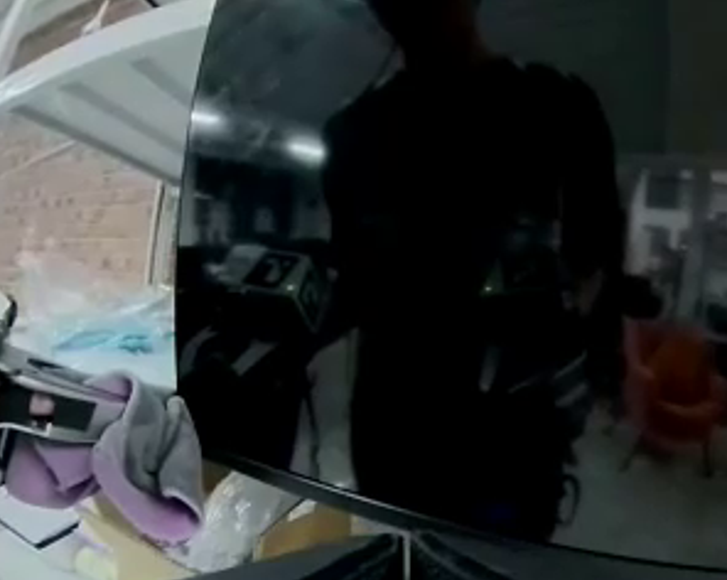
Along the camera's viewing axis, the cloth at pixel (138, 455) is 204 millimeters out.
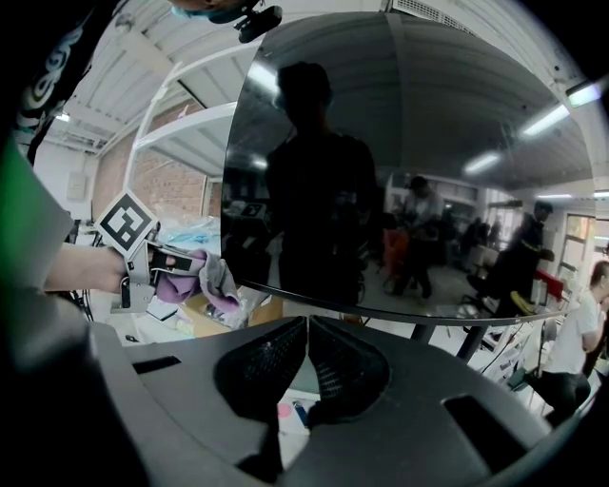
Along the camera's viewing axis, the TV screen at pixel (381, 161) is 156 millimeters out.
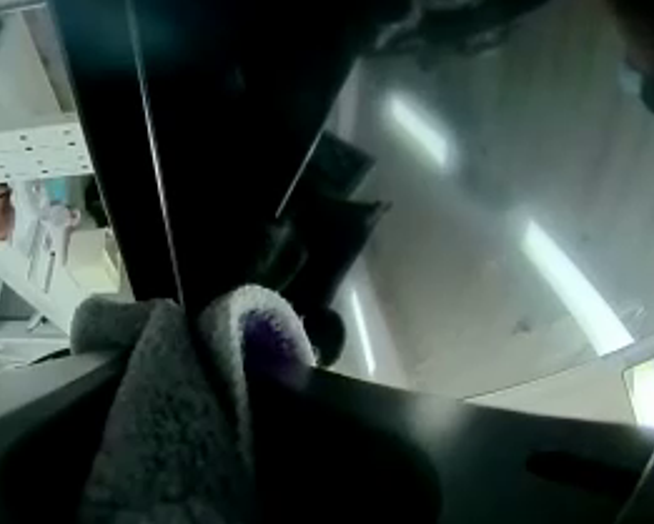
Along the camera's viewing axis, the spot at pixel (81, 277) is 1048 millimeters out.
